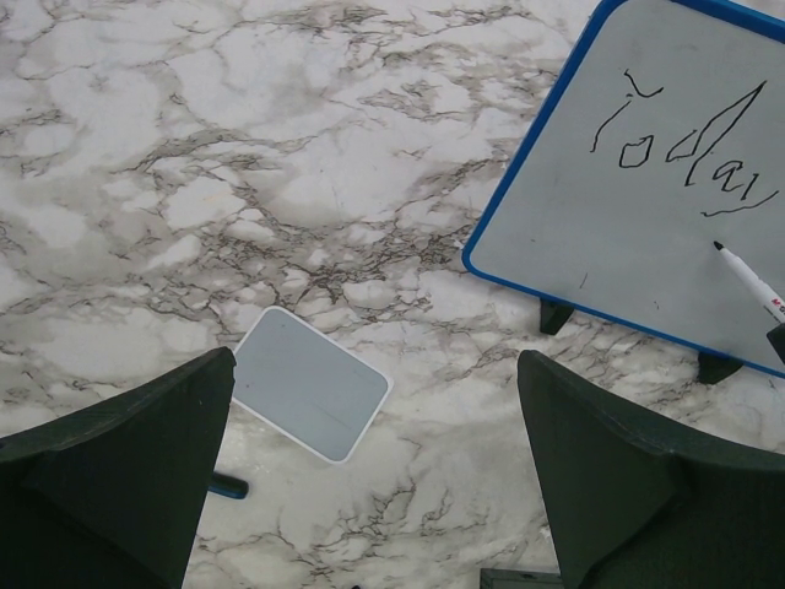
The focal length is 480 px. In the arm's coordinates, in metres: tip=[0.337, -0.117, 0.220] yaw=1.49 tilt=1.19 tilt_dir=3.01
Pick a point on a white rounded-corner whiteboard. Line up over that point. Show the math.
White rounded-corner whiteboard: at (298, 379)
Spot straight below the gripper: (348, 411)
Gap right in the image ≈ -0.034 m
Gap up in the image ≈ 0.020 m
Image right, in the arm's axes = (cos(yaw), sin(yaw)) = (cos(1.49), sin(1.49)) = (0.081, 0.997)
Image up, in the arm's axes = (-sin(yaw), cos(yaw)) = (-0.997, 0.081)
Move = gap right × image right + gap up × image up = -0.034 × (0.081, 0.997) + 0.020 × (-0.997, 0.081) = (-0.023, -0.032) m
Goal = tip + move = (0.337, -0.117) + (-0.023, -0.032) = (0.314, -0.149) m
Length of the move = √((-0.023)² + (-0.032)²) = 0.039 m
Already lined up (within 0.02 m)? 0.039 ≥ 0.02, so no
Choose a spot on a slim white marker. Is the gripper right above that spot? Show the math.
Slim white marker: at (764, 293)
Spot straight below the gripper: (348, 411)
Gap right in the image ≈ 0.220 m
Gap up in the image ≈ 0.056 m
Image right, in the arm's axes = (cos(yaw), sin(yaw)) = (cos(1.49), sin(1.49)) = (0.081, 0.997)
Image up, in the arm's axes = (-sin(yaw), cos(yaw)) = (-0.997, 0.081)
Move = gap right × image right + gap up × image up = 0.220 × (0.081, 0.997) + 0.056 × (-0.997, 0.081) = (-0.038, 0.224) m
Goal = tip + move = (0.337, -0.117) + (-0.038, 0.224) = (0.299, 0.107) m
Length of the move = √((-0.038)² + 0.224²) = 0.227 m
Lined up (within 0.02 m)? 0.227 ≥ 0.02, so no
